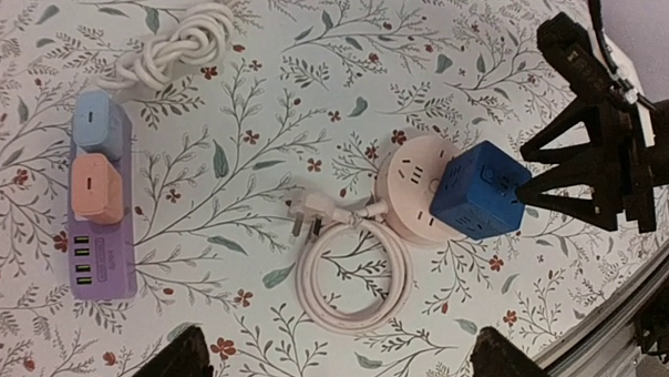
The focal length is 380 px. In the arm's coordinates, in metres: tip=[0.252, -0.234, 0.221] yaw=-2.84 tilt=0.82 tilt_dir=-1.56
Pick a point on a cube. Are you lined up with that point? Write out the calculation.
Cube: at (477, 191)
Spot straight below the gripper: (262, 307)
Error right in the image: about 0.152 m
Error up in the image: about 0.089 m
Image right, in the arm's axes = (cos(yaw), sin(yaw)) = (cos(-2.84), sin(-2.84)) = (-0.955, -0.297)
Image up, in the arm's axes = (-sin(yaw), cos(yaw)) = (0.297, -0.955)
Move = error right * image right + error up * image up = 0.152 * (-0.955, -0.297) + 0.089 * (0.297, -0.955) = (-0.119, -0.130) m
Target = tip + move = (0.252, -0.234) + (-0.119, -0.130) = (0.133, -0.364) m
Distance to move = sqrt((-0.119)^2 + (-0.130)^2) = 0.176 m
Lined up (within 0.02 m)? 0.176 >= 0.02, so no
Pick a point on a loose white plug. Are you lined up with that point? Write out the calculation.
Loose white plug: at (315, 204)
Spot straight below the gripper: (262, 307)
Error right in the image: about 0.037 m
Error up in the image: about 0.085 m
Image right, in the arm's axes = (cos(yaw), sin(yaw)) = (cos(-2.84), sin(-2.84)) = (-0.955, -0.297)
Image up, in the arm's axes = (-sin(yaw), cos(yaw)) = (0.297, -0.955)
Move = error right * image right + error up * image up = 0.037 * (-0.955, -0.297) + 0.085 * (0.297, -0.955) = (-0.010, -0.092) m
Target = tip + move = (0.252, -0.234) + (-0.010, -0.092) = (0.242, -0.326) m
Distance to move = sqrt((-0.010)^2 + (-0.092)^2) = 0.093 m
Lined up (within 0.02 m)? 0.093 >= 0.02, so no
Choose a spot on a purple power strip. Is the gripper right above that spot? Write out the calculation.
Purple power strip: at (104, 264)
Spot straight below the gripper: (262, 307)
Error right in the image: about -0.126 m
Error up in the image: about 0.023 m
Image right, in the arm's axes = (cos(yaw), sin(yaw)) = (cos(-2.84), sin(-2.84)) = (-0.955, -0.297)
Image up, in the arm's axes = (-sin(yaw), cos(yaw)) = (0.297, -0.955)
Move = error right * image right + error up * image up = -0.126 * (-0.955, -0.297) + 0.023 * (0.297, -0.955) = (0.127, 0.015) m
Target = tip + move = (0.252, -0.234) + (0.127, 0.015) = (0.379, -0.219) m
Distance to move = sqrt(0.127^2 + 0.015^2) = 0.128 m
Lined up (within 0.02 m)? 0.128 >= 0.02, so no
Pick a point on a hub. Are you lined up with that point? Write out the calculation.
Hub: at (413, 176)
Spot straight below the gripper: (262, 307)
Error right in the image: about 0.126 m
Error up in the image: about 0.115 m
Image right, in the arm's axes = (cos(yaw), sin(yaw)) = (cos(-2.84), sin(-2.84)) = (-0.955, -0.297)
Image up, in the arm's axes = (-sin(yaw), cos(yaw)) = (0.297, -0.955)
Move = error right * image right + error up * image up = 0.126 * (-0.955, -0.297) + 0.115 * (0.297, -0.955) = (-0.086, -0.147) m
Target = tip + move = (0.252, -0.234) + (-0.086, -0.147) = (0.166, -0.381) m
Distance to move = sqrt((-0.086)^2 + (-0.147)^2) = 0.170 m
Lined up (within 0.02 m)? 0.170 >= 0.02, so no
